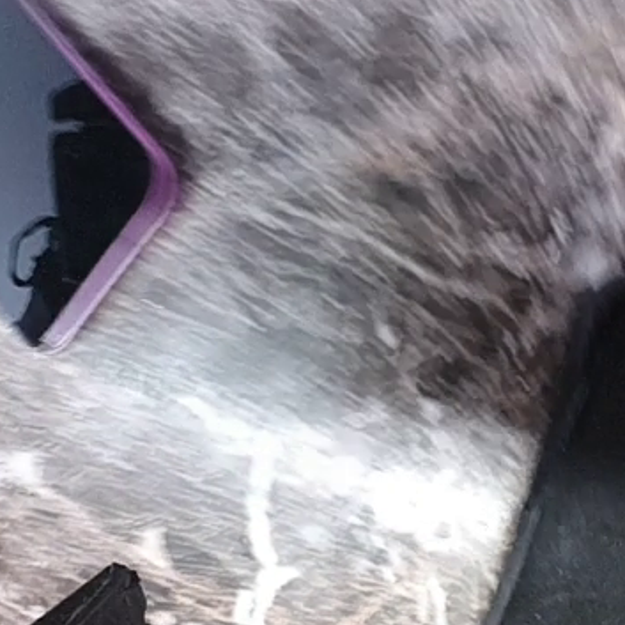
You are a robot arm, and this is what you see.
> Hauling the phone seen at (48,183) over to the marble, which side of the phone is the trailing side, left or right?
Left.
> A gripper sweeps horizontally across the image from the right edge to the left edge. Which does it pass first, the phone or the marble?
The marble.
